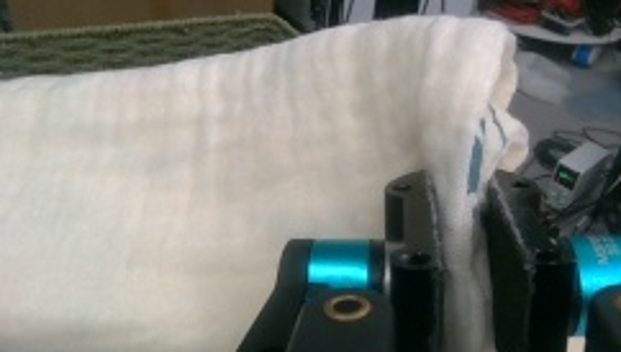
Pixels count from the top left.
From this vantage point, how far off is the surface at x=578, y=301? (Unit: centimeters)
about 7.1 centimeters
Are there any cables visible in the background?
Yes, there are dark cables on the right side of the background.
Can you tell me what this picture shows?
A black gripper with bright blue-teal parts is pinching a cream-colored cloth beside a woven green edge, with a cluttered floor in the background.
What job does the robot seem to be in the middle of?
It seems to be gripping a piece of fabric, perhaps to move or fold it.
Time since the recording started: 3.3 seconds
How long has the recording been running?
The recording has been running for 3.3 seconds.
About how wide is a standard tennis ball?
A standard tennis ball is about 6.7 centimeters across.
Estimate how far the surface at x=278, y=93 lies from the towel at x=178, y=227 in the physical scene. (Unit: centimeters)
about 4.4 centimeters
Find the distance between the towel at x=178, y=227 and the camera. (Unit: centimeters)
about 15.5 centimeters
